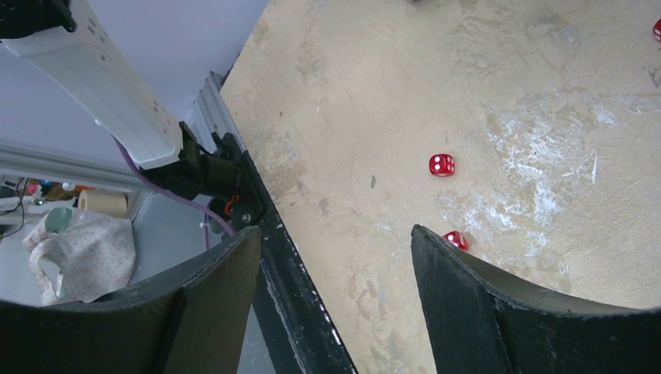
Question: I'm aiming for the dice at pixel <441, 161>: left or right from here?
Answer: Right

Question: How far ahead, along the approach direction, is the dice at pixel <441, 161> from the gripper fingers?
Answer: 144 millimetres

